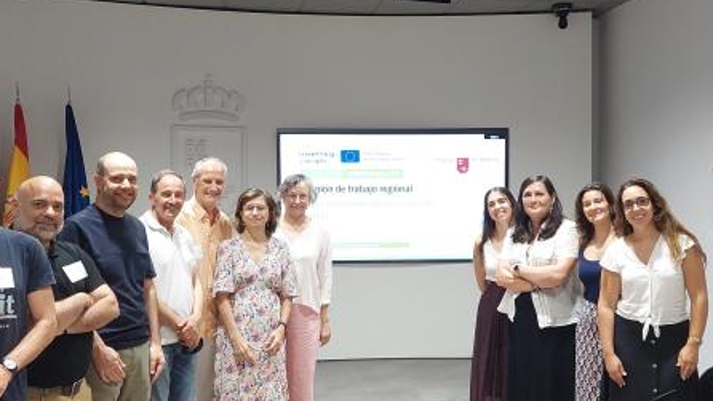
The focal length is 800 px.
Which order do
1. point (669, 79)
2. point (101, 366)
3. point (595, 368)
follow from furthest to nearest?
1. point (669, 79)
2. point (595, 368)
3. point (101, 366)

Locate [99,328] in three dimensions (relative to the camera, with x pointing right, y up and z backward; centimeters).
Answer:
(-89, -45, -285)

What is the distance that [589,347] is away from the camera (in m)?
3.70

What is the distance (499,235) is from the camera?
422cm

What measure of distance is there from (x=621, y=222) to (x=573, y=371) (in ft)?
2.72

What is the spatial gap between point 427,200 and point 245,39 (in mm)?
1855

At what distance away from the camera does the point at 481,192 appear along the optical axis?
6.22 metres

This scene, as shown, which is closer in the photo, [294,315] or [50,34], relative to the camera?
[294,315]

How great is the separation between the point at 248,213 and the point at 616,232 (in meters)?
1.71

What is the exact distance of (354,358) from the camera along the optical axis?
6.22 metres

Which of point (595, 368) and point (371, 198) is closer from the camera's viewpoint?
point (595, 368)

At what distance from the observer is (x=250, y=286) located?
3.81 m

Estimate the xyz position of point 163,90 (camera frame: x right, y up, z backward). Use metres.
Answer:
(-1.41, 0.81, -6.00)

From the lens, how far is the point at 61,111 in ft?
19.0

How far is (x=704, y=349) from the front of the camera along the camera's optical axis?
16.5 ft

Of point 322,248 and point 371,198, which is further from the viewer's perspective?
point 371,198

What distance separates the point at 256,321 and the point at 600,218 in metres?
1.70

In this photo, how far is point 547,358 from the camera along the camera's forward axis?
3851 mm

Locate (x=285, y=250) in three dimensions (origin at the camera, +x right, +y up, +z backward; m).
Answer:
(-0.35, -0.24, -3.93)

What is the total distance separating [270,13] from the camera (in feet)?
20.2

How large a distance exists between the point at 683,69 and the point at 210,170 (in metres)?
3.25

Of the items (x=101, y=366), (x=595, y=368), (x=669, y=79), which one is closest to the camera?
(x=101, y=366)

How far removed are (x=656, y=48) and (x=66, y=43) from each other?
419 cm
